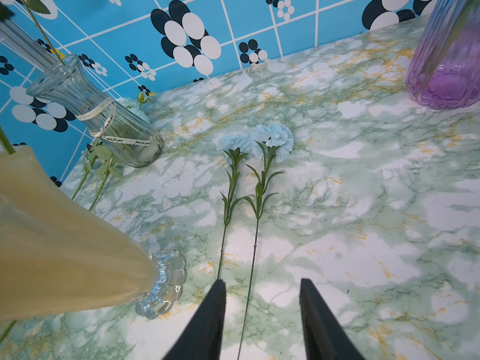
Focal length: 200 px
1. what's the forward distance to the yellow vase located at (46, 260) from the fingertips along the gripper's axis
52 mm
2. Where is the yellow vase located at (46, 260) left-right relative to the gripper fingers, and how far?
left by 170 mm
